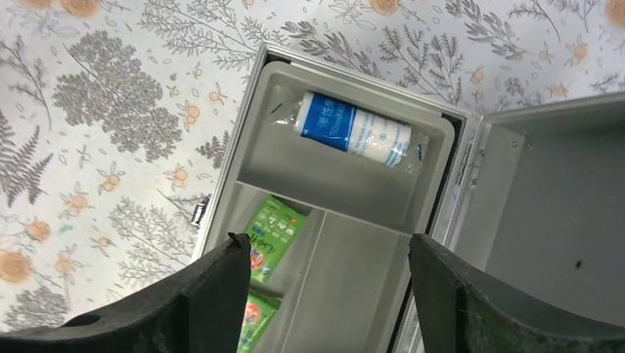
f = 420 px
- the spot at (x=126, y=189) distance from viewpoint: 39.6 cm
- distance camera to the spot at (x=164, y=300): 8.7 cm
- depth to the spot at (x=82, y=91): 39.6 cm
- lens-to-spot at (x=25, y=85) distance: 39.3 cm
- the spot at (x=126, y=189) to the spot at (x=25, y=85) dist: 12.8 cm
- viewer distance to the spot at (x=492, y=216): 29.4 cm
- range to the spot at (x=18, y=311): 38.8 cm
